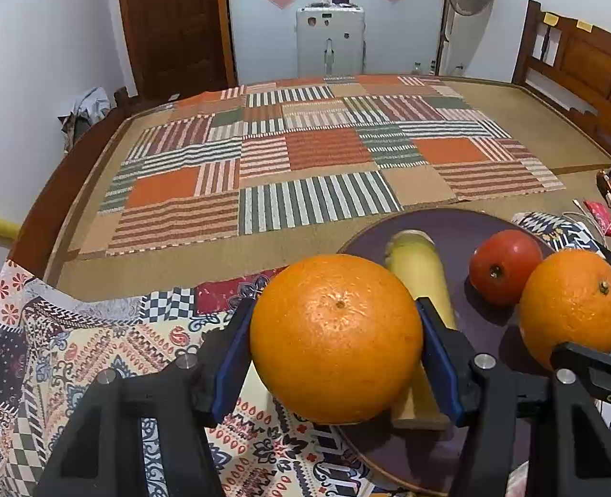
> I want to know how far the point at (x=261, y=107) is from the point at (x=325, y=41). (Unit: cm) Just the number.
78.4
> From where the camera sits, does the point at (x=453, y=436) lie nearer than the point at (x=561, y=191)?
Yes
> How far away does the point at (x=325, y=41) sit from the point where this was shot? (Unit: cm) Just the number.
124.5
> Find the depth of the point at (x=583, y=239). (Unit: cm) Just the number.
19.4
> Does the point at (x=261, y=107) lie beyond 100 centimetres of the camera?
No
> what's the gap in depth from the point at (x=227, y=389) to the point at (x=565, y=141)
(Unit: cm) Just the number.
62.0
